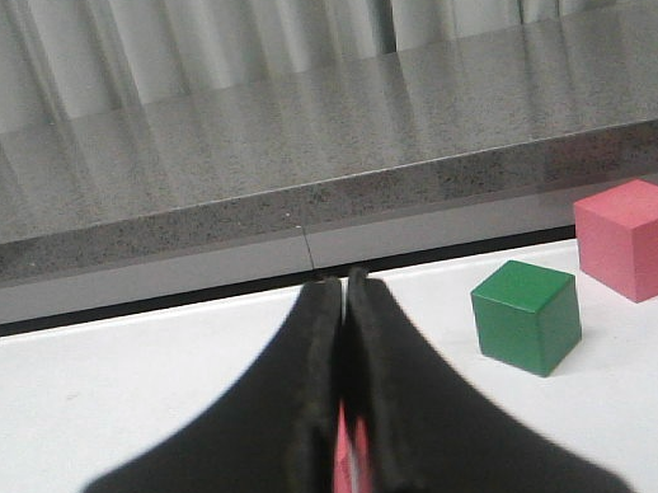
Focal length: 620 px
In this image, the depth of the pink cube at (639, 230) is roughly 42.9 centimetres.
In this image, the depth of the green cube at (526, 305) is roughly 38.7 centimetres.
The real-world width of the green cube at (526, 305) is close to 7.4 centimetres.
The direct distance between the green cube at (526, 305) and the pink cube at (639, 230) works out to 10.7 centimetres.
